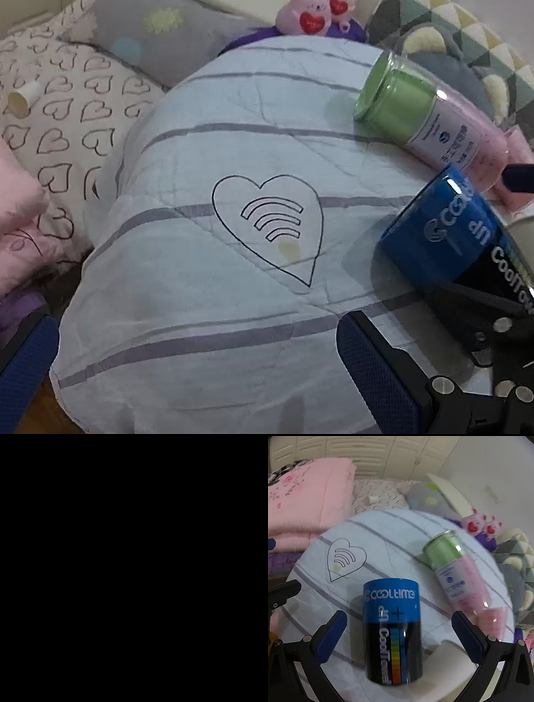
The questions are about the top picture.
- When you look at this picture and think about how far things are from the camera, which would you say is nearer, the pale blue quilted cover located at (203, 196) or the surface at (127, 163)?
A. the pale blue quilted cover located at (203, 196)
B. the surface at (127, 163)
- A
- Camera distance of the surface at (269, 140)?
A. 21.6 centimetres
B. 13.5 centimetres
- A
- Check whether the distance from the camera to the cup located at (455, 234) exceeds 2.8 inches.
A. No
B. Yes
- B
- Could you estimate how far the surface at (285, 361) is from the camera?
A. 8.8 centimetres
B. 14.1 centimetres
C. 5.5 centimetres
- B
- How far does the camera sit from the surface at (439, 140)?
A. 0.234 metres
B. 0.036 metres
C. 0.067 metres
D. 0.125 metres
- A
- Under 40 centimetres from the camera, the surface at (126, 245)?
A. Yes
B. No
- A
